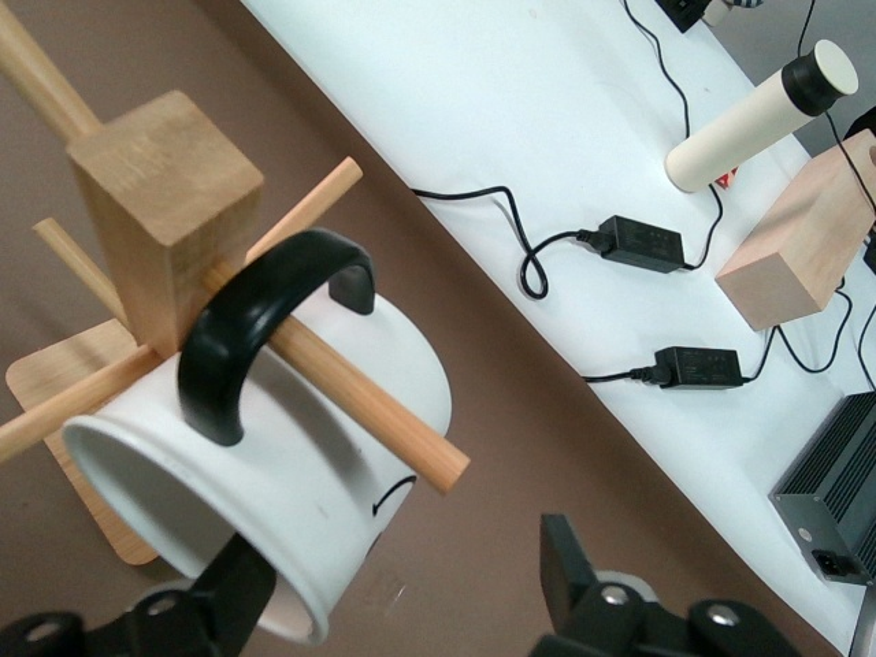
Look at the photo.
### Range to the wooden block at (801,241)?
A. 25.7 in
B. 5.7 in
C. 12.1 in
A

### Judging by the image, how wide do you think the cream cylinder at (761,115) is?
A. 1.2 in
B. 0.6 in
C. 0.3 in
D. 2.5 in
D

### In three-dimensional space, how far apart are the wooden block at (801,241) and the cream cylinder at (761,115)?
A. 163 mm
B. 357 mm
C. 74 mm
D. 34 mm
A

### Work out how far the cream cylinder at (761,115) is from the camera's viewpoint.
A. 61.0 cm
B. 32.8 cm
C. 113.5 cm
A

